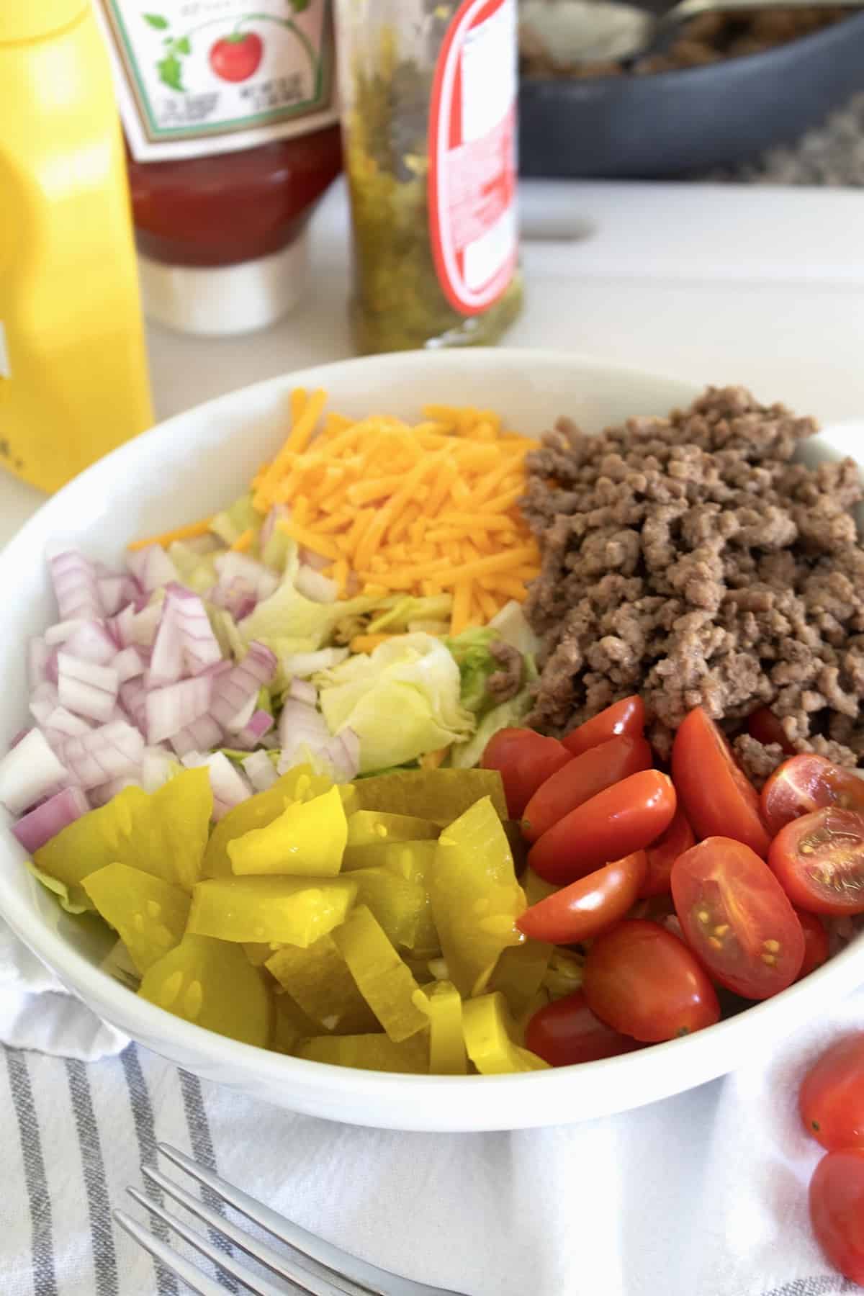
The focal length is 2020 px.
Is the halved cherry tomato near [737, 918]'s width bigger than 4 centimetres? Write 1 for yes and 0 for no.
0
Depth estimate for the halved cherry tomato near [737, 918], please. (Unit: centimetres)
36.5 centimetres
